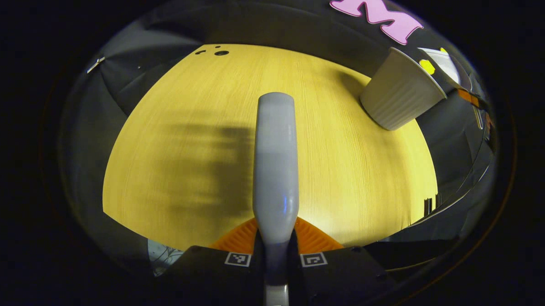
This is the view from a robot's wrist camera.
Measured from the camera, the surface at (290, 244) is 3.5 inches away.
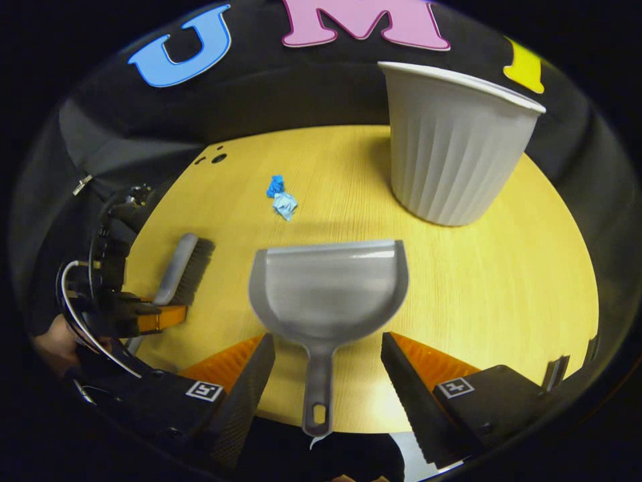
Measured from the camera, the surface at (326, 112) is 18.8 inches away.
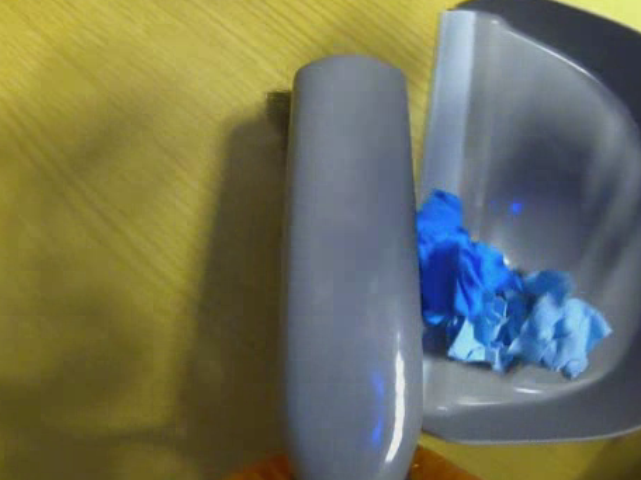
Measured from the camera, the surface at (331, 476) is 3.7 inches away.
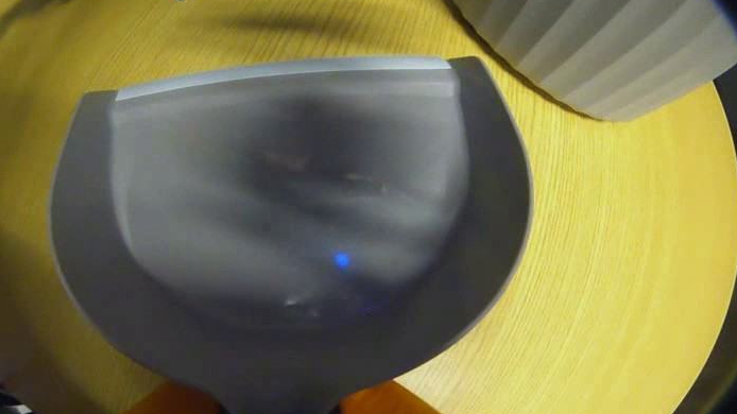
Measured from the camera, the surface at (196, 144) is 5.6 inches away.
